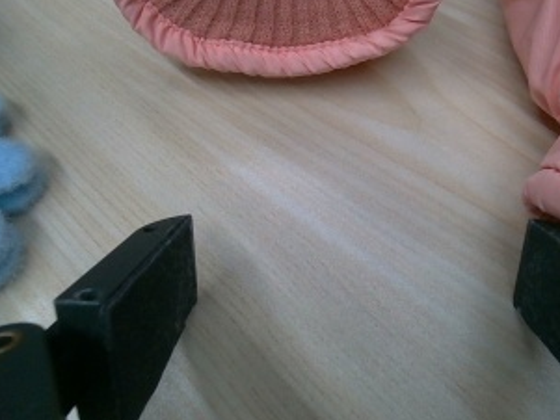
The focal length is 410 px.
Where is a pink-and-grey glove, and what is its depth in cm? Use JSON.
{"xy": [285, 21], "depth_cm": 12.2}
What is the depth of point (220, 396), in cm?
9.2
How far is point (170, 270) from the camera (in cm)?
7.7
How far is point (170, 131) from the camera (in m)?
0.13
